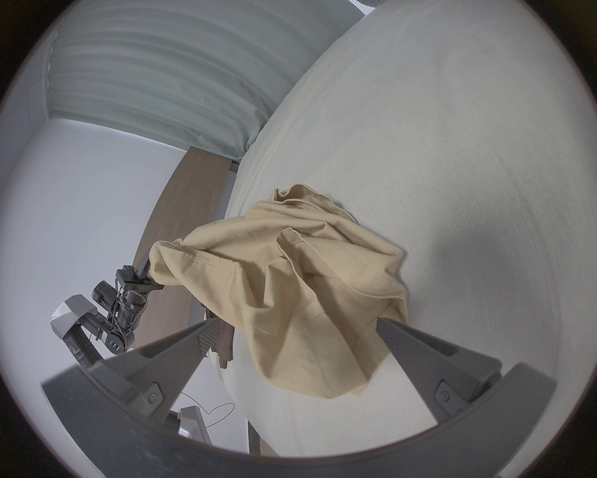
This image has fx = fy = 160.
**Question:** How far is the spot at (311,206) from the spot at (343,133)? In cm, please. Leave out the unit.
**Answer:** 13.8

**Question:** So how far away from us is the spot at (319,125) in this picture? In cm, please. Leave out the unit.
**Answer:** 28.7

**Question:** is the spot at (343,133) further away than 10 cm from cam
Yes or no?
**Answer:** Yes

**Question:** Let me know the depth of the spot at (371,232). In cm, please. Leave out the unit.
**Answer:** 12.6

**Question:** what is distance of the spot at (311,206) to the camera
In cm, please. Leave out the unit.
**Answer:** 17.6

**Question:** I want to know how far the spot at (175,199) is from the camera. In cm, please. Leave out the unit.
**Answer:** 92.0

